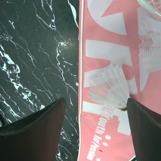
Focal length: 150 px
Determine whether the gripper is lined up with the white shuttlecock @ (110, 87) to a tolerance of 2.9 cm. Yes or no?
Answer: No
How far should I advance the hand so its fingertips are level with the white shuttlecock @ (110, 87)? Round it.
Answer: 7 cm
